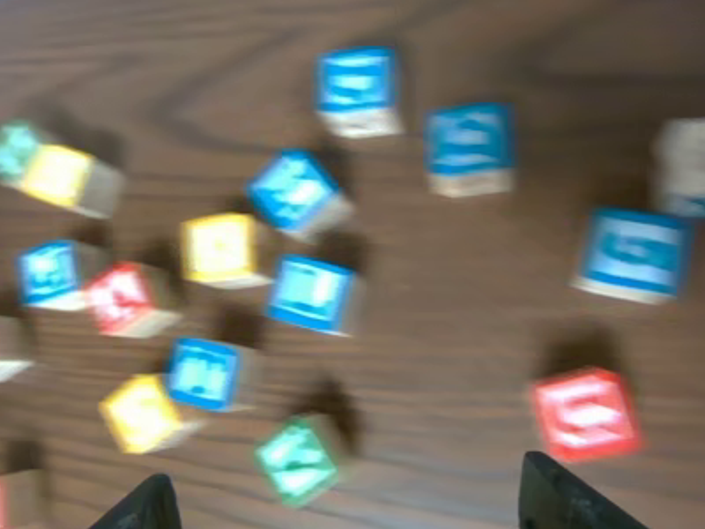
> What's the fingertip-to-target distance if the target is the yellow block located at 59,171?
11.2 inches.
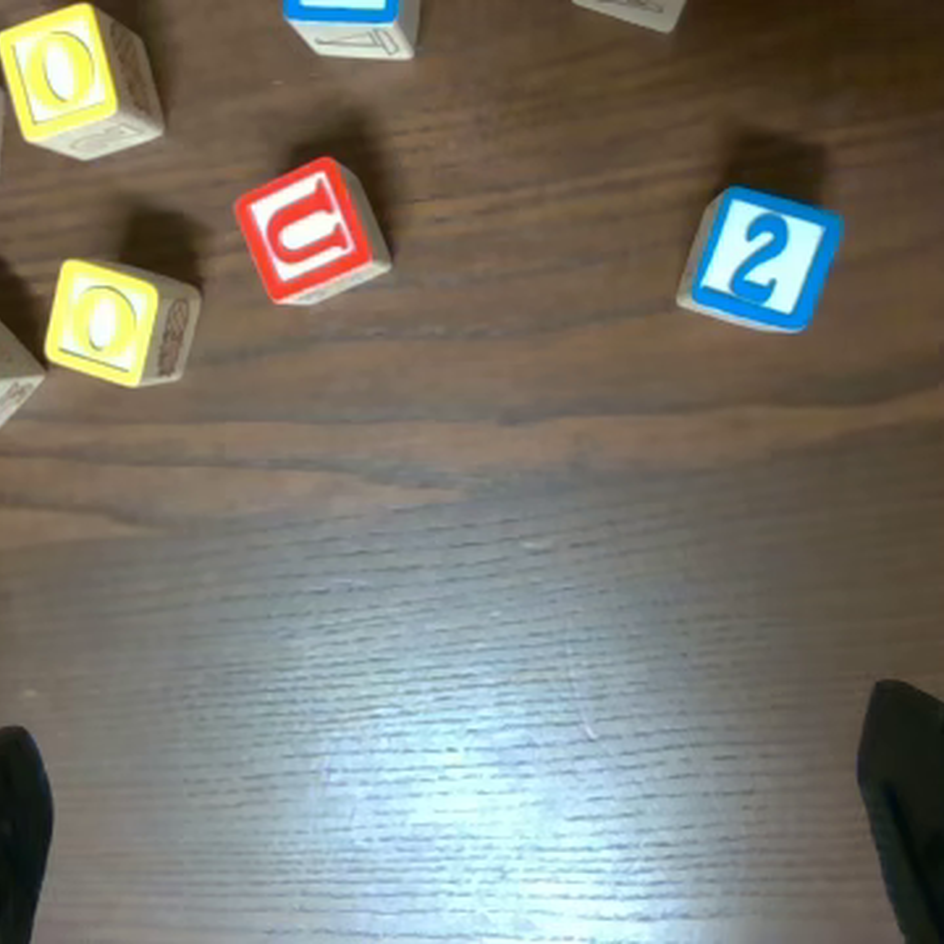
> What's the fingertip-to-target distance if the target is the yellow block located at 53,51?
8.7 inches.
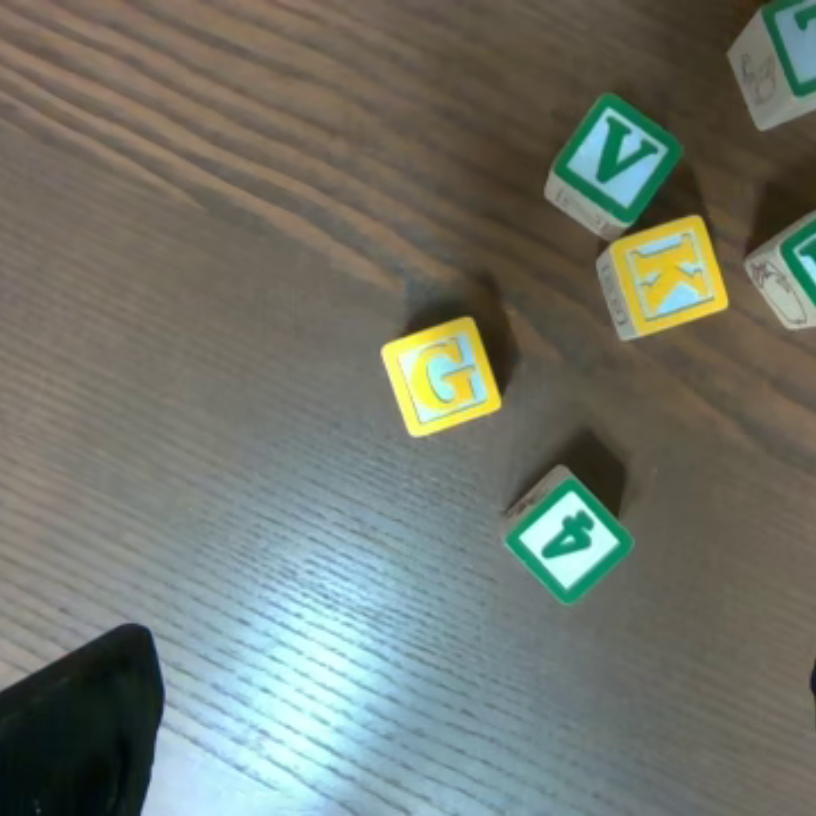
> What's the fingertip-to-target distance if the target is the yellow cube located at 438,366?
5.5 inches.
